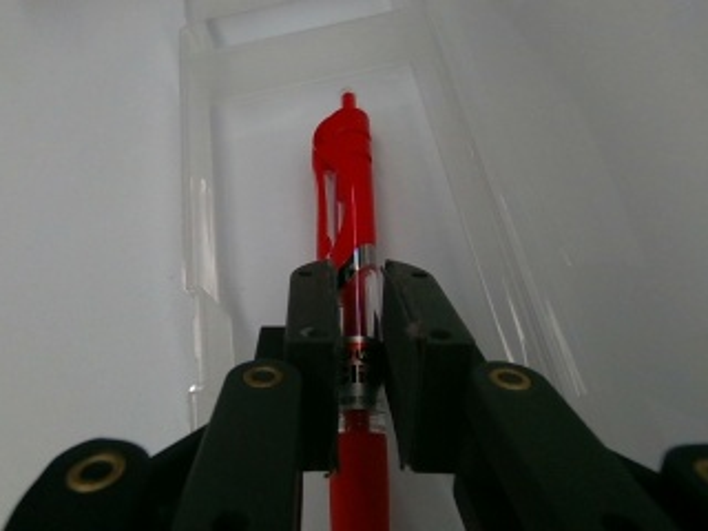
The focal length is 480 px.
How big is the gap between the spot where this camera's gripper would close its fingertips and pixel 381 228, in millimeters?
27

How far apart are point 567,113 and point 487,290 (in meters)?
0.062

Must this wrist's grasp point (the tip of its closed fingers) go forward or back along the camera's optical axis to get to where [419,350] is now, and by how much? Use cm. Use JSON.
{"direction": "back", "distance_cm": 4.4}

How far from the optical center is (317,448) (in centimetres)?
7.3

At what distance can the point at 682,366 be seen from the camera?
114mm

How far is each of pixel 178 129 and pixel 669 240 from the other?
142 millimetres

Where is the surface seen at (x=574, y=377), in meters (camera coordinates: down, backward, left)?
(0.025, -0.113, -0.049)

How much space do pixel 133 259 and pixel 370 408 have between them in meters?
0.085

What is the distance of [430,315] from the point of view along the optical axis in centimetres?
7.6

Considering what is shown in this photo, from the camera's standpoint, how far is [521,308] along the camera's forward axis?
0.394ft

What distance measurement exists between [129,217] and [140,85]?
54 millimetres

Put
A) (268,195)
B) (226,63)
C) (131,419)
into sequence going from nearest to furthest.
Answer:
(131,419), (268,195), (226,63)

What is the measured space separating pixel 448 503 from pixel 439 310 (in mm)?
51

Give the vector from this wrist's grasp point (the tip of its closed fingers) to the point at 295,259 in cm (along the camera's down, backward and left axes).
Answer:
(-0.8, -1.7, 1.4)

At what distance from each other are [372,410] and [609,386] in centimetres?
6.0

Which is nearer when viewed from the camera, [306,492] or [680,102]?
[306,492]

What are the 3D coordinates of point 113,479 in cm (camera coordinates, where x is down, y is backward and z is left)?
(2.4, -5.1, 2.7)

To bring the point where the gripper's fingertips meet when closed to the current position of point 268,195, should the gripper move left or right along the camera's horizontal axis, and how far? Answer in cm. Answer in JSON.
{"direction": "left", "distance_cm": 2.3}

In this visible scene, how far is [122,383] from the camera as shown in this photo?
117 millimetres

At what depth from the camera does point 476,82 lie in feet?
0.496

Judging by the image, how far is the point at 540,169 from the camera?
0.137m

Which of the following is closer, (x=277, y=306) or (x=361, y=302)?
(x=361, y=302)

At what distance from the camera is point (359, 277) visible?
95 millimetres

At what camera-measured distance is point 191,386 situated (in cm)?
11.6

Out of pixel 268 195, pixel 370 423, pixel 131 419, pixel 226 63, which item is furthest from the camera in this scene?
pixel 226 63

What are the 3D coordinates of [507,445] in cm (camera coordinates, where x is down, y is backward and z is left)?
(2.0, -5.5, -1.7)

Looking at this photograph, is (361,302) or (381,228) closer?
(361,302)
